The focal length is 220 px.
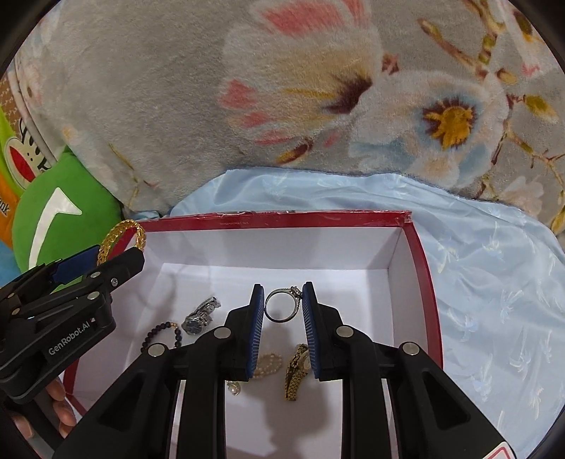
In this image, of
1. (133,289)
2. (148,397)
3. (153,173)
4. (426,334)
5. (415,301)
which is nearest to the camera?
(148,397)

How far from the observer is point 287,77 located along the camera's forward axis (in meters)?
0.173

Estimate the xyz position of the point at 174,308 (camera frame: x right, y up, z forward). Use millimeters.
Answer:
(-140, -92, 246)

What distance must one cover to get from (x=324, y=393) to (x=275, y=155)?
0.272 meters

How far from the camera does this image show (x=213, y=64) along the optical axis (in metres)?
0.163

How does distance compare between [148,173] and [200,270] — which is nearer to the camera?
[200,270]

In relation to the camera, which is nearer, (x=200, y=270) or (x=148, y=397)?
(x=148, y=397)

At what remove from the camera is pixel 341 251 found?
0.705 feet

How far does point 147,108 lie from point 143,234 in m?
0.191

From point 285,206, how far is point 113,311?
0.262m

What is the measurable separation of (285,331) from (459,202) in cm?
26.9

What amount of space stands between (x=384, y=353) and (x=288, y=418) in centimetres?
15.0

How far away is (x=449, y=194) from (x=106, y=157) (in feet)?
1.830

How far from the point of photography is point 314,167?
0.275 metres

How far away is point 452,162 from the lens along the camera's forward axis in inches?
8.14

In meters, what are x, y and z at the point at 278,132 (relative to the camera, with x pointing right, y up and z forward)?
(-0.007, 0.122, 0.234)

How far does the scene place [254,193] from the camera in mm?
290

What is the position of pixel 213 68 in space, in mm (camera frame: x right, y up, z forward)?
(-72, 174, 167)

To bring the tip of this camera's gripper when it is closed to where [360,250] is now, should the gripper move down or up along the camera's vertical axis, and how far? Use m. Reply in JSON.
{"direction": "up", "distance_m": 0.024}

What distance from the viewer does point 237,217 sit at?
0.664 ft

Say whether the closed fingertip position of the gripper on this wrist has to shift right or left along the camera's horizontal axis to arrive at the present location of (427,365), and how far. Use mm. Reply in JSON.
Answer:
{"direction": "right", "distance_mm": 48}

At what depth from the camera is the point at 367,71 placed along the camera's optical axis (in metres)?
0.152

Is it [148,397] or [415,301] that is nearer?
[148,397]

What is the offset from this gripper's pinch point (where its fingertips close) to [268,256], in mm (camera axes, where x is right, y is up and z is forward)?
(-18, 15, 112)

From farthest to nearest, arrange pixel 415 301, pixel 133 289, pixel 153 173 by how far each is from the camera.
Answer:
1. pixel 153 173
2. pixel 133 289
3. pixel 415 301

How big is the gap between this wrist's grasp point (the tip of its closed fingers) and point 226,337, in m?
0.059

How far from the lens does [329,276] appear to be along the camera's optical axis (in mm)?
240
